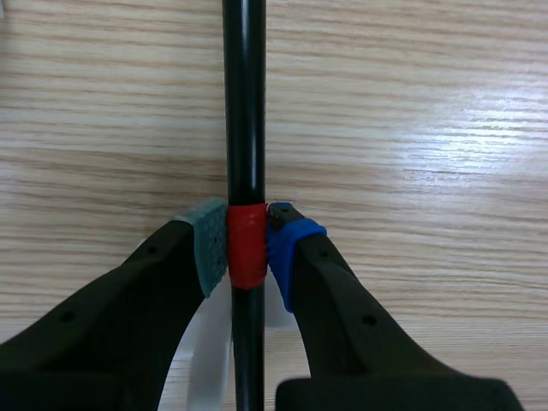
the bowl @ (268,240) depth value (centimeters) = not in frame
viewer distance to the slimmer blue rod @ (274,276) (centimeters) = not in this picture
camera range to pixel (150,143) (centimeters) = 11.8
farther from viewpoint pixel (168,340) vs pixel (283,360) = pixel (283,360)
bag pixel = bag not visible
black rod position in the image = (245,103)
